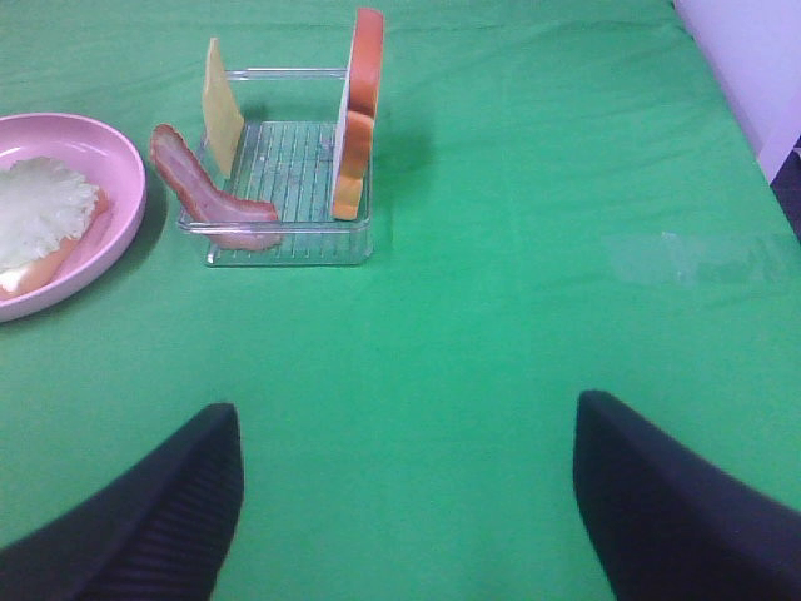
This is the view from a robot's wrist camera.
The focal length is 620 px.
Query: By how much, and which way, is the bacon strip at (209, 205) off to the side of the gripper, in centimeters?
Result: 12.9 cm left
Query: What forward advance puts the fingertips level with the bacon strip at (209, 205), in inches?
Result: 13.3 in
